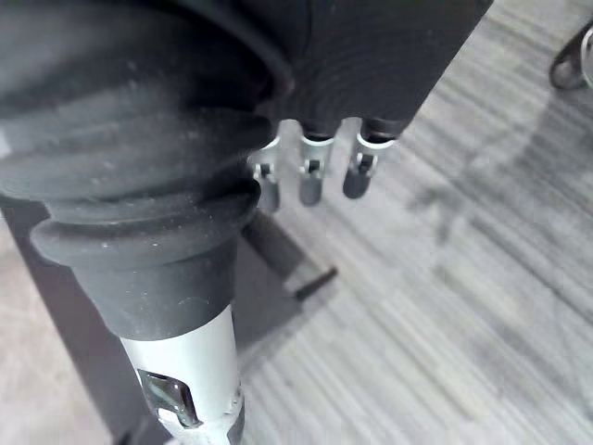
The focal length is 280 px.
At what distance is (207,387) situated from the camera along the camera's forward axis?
0.071 meters

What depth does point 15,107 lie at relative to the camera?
3.7 centimetres

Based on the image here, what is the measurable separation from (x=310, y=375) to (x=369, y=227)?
24.86 inches

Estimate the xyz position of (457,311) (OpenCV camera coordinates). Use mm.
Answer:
(384, 175, 642)

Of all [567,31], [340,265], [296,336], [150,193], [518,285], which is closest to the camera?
[150,193]

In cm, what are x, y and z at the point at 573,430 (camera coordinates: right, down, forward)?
(57.7, 39.9, 54.6)

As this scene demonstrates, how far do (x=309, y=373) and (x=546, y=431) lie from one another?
2.198ft

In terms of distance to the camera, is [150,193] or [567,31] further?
[567,31]

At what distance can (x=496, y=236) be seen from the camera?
558mm

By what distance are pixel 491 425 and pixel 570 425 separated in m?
0.156

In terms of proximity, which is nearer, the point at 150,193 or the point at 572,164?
the point at 150,193

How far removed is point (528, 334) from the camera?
0.563 meters

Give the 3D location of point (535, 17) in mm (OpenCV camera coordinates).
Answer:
(401, -354, 442)

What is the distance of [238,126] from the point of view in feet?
0.162

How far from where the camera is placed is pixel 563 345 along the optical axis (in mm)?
528

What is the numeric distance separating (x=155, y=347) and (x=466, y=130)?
0.652 m

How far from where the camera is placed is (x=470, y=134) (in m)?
0.542

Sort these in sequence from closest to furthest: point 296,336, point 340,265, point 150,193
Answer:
point 150,193, point 340,265, point 296,336

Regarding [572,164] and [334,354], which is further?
[334,354]

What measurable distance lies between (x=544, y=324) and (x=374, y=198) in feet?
1.373

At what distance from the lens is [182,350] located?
6.4 centimetres

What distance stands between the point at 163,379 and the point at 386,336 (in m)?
0.817

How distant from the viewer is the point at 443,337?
26.75 inches
